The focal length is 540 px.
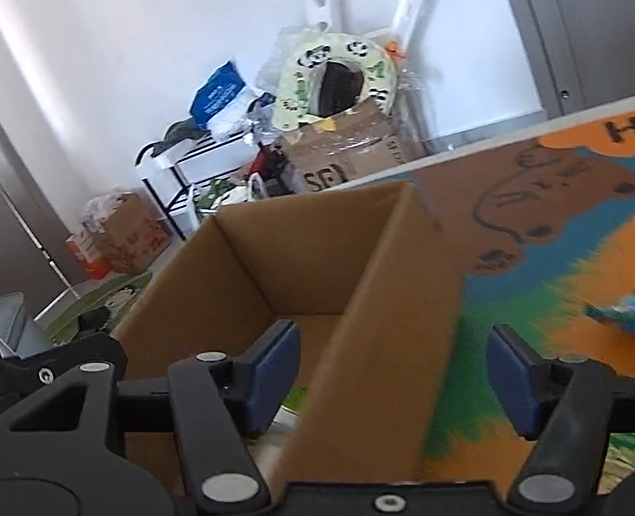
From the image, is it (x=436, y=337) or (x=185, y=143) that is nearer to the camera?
(x=436, y=337)

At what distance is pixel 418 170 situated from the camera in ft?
1.647

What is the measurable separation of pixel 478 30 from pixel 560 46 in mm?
296

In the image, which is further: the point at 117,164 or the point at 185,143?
the point at 117,164

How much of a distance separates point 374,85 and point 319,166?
347mm

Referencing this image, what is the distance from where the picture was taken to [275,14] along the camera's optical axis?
1.809m

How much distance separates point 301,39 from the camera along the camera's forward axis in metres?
1.543

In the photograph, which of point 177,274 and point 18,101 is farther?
point 18,101

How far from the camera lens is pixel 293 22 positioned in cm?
181.4

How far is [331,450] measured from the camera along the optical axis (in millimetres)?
186

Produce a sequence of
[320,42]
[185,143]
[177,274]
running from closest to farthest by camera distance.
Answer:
[177,274] < [320,42] < [185,143]

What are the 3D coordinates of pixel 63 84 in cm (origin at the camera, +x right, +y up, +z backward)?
(-123.2, 78.0, -226.5)

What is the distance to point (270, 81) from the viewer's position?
1.652m

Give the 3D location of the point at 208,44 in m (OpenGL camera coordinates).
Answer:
(-0.445, 0.817, -1.955)

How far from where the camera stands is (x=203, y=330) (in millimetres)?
340

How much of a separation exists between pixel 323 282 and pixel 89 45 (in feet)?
7.303

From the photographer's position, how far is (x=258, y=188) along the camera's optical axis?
6.011 feet

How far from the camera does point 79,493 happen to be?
0.186 feet

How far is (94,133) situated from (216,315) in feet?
7.769

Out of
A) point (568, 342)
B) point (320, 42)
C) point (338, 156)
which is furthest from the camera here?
point (338, 156)

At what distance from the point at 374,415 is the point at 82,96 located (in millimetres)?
2492

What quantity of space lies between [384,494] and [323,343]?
0.295m

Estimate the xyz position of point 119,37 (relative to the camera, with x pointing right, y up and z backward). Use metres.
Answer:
(-0.866, 0.899, -2.038)
